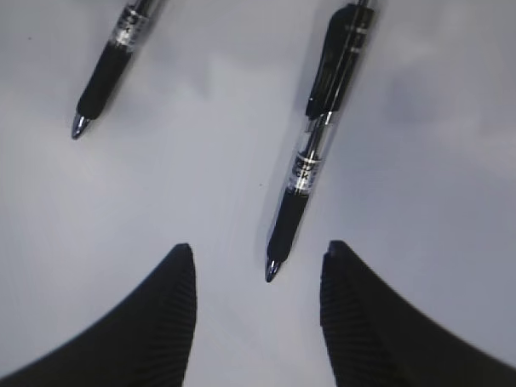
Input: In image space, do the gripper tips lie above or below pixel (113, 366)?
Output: Above
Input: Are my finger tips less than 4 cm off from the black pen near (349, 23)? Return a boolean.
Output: False
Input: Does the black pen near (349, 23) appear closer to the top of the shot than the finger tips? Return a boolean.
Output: True
